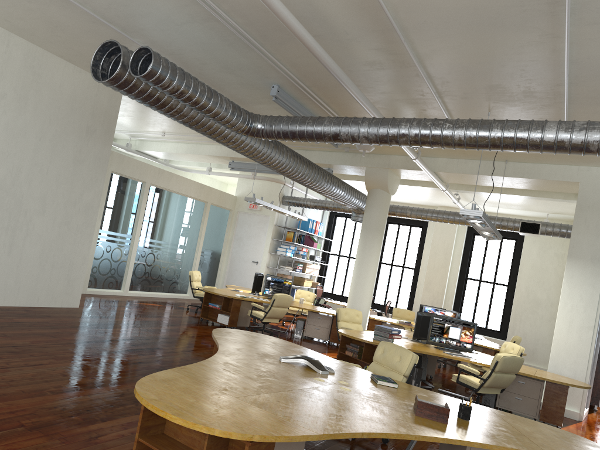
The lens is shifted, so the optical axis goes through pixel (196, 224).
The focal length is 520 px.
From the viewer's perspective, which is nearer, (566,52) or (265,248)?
(566,52)

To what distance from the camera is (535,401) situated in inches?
317

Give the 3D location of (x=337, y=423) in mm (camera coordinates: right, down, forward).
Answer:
(913, 1279, 3351)

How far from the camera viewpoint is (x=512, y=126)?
18.4ft

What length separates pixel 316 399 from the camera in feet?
12.6

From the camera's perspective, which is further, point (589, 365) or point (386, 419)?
point (589, 365)

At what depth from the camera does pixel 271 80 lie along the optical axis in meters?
8.16

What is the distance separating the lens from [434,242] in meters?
16.9

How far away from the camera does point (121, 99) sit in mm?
10447

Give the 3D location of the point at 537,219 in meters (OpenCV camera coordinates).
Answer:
(10.20, -0.17, 15.53)

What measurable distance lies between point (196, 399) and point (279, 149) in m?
6.58

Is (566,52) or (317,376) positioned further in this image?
(566,52)

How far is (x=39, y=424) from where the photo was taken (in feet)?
13.9

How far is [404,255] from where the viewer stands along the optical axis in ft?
77.9

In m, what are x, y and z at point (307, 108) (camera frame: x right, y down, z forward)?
(1.97, -2.07, 9.21)

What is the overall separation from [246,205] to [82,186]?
318 inches

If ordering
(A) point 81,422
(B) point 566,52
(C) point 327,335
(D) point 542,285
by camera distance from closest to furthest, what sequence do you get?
(A) point 81,422 → (B) point 566,52 → (C) point 327,335 → (D) point 542,285

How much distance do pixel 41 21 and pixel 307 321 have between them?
856 cm

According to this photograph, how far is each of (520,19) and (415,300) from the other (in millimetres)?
13563

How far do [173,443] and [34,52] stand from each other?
7301 mm

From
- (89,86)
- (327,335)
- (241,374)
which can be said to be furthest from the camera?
(327,335)

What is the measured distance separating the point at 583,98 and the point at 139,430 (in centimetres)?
676

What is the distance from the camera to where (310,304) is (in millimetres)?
13997
